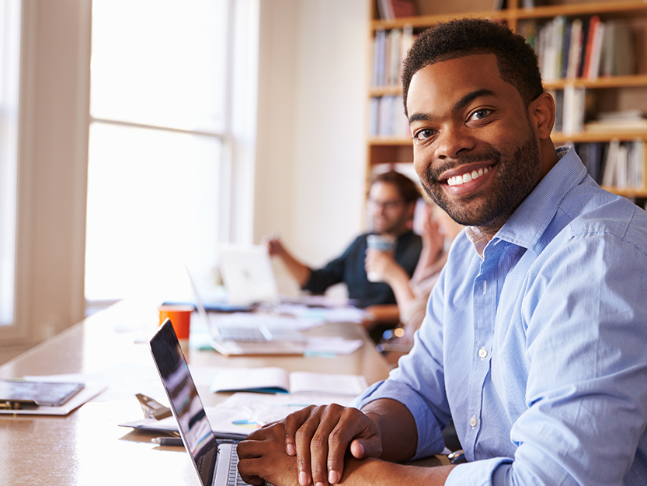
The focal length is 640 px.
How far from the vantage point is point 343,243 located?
169 inches

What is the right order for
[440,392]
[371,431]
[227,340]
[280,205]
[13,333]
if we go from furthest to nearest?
[280,205], [13,333], [227,340], [440,392], [371,431]

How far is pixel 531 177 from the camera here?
36.4 inches

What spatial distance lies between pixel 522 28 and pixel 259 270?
6.77ft

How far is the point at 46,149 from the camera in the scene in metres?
3.06

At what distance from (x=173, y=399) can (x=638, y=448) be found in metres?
0.58

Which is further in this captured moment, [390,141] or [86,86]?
[390,141]

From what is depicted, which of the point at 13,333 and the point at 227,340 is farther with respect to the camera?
the point at 13,333

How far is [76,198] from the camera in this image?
316cm

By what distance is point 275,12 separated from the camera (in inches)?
166

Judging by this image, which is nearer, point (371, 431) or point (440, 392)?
point (371, 431)

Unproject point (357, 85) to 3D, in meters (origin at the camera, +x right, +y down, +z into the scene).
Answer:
(0.23, -1.03, 4.19)

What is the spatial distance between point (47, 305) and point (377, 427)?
102 inches

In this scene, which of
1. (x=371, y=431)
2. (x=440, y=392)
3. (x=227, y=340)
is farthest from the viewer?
(x=227, y=340)

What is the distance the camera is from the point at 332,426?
880mm

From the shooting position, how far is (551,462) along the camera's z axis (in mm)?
648

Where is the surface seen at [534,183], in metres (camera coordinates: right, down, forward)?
(0.31, -0.09, 0.93)

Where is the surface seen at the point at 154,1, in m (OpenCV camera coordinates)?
(-0.99, -1.41, 3.74)

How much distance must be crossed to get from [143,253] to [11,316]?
34.8 inches

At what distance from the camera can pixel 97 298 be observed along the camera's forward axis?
136 inches

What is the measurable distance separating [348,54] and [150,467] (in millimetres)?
3643

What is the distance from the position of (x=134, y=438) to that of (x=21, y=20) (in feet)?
8.26

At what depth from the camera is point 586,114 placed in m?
3.42
